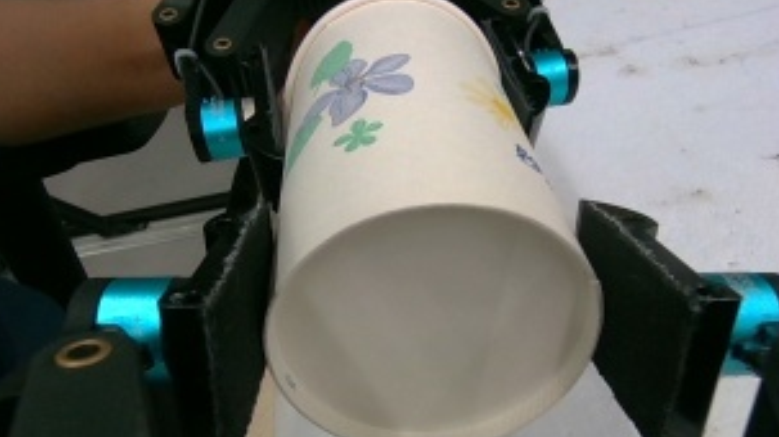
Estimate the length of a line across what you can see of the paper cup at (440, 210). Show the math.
True size ≈ 4.4 cm
Edges: (276, 286), (538, 166)
Size in the image = √((538 - 276)² + (286 - 166)²) = 288 px
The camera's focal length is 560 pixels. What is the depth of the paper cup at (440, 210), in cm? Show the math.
Depth = focal length × true size / size in the image = 560 × 4.4 / 288 = 8.6 cm
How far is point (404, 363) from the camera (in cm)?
8.6
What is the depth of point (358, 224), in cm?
7.3
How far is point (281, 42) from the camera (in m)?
0.167
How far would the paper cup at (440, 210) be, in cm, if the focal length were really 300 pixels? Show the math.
Depth = focal length × true size / size in the image = 300 × 4.4 / 288 = 4.6 cm
